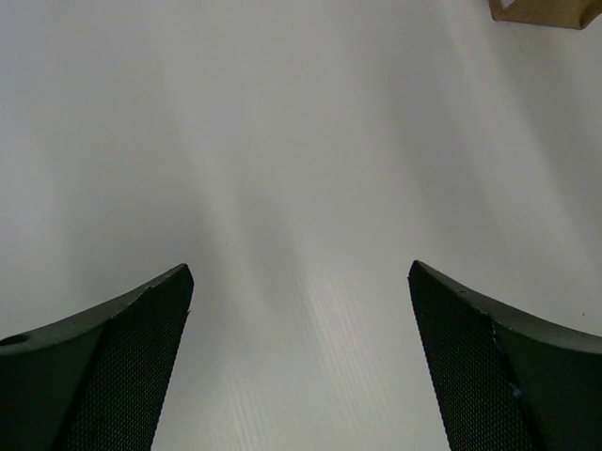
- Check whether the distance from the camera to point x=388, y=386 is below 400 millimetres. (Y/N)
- Y
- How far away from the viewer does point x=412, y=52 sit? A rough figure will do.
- Looking through the camera, point x=412, y=52 is about 368 millimetres away.
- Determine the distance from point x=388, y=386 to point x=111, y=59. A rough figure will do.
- The distance from point x=388, y=386 to point x=111, y=59 is 335 millimetres.
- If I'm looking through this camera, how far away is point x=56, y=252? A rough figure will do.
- Point x=56, y=252 lies at roughly 244 millimetres from the camera.
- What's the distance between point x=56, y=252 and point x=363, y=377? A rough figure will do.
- In the real scene, point x=56, y=252 and point x=363, y=377 are separated by 240 millimetres, point to point.
